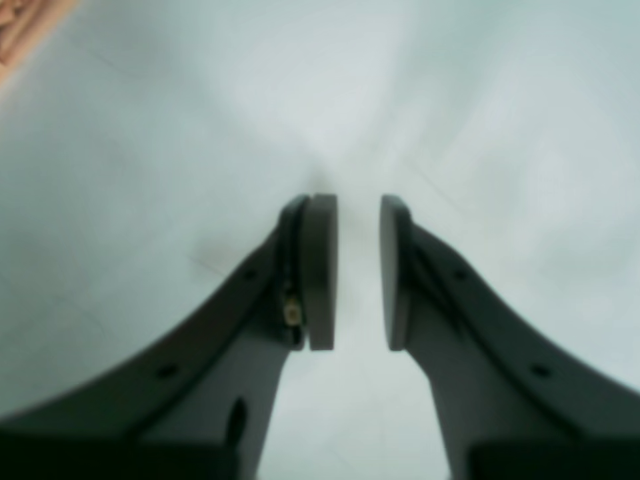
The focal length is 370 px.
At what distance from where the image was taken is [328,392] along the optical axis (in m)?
0.178

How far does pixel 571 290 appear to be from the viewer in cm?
16.4

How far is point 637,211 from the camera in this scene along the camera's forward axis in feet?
0.529

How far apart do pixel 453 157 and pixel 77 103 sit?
0.189m

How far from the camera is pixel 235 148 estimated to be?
186mm

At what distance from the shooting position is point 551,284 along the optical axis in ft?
0.543

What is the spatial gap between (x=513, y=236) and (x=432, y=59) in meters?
0.095

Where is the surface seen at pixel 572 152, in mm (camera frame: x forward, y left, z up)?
(166, -123, 43)

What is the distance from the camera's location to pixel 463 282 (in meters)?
0.077

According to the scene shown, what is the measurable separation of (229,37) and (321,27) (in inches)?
1.82

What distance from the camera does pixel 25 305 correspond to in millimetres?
195

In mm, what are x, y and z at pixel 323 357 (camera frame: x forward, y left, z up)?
(178, -2, -57)

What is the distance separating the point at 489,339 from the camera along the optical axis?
0.061 m

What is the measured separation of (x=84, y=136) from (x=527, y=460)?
22.3 cm

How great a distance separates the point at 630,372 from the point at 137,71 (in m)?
0.284

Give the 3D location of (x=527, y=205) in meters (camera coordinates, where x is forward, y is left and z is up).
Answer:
(0.168, -0.100, 0.017)

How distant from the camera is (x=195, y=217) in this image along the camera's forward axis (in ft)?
0.615

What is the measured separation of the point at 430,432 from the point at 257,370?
0.428 feet
